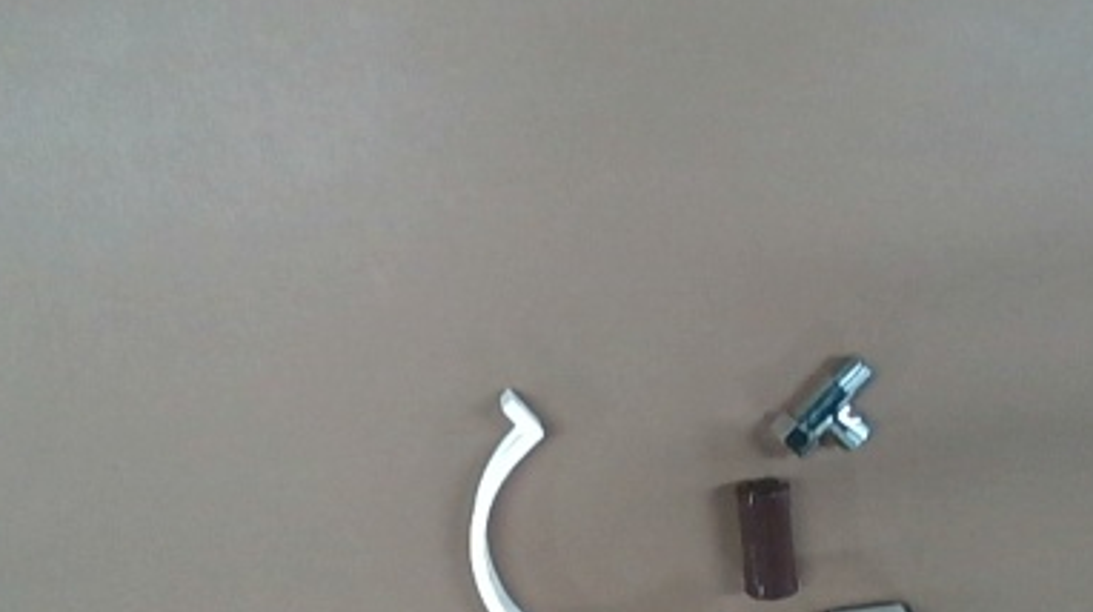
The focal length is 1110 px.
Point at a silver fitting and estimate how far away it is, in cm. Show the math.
Pixel: (825, 413)
Edge pixels: (814, 392), (862, 445)
Size in the image = sqrt((862 - 814)^2 + (445 - 392)^2) = 72 px
Physical size: about 4.0 cm
Distance from the camera = focal length * physical size / size in the image = 1110 * 4.0 / 72 = 61.7 cm
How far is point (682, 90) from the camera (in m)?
0.563
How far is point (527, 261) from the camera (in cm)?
57.9
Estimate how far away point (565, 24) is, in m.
0.554
